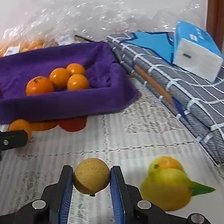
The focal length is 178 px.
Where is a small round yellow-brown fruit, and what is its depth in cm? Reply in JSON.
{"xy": [91, 175], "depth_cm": 10.6}
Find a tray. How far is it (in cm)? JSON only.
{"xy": [36, 109], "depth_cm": 22.7}
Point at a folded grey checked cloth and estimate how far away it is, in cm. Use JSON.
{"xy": [217, 109], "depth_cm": 19.3}
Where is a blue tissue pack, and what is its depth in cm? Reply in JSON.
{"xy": [196, 53], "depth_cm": 24.3}
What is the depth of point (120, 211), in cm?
7.5
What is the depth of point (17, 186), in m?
0.168
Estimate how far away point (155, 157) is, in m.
0.180
